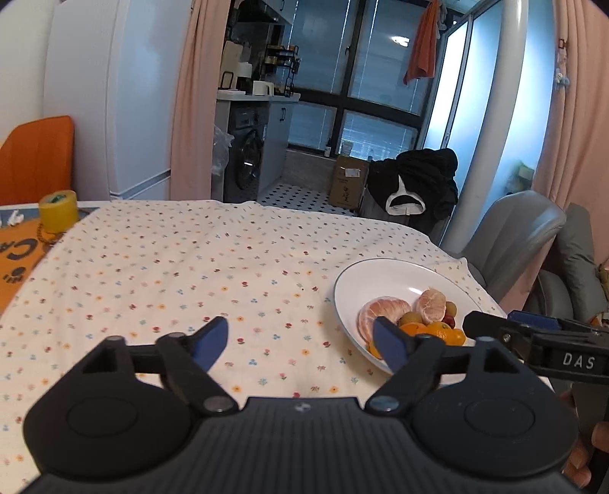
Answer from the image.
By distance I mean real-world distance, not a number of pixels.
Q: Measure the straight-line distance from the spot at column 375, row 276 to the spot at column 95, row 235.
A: About 42.6 centimeters.
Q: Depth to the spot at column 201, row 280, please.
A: About 33.7 centimeters.
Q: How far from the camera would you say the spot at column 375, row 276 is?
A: About 36.3 centimeters.
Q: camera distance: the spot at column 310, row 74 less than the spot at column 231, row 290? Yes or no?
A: No.
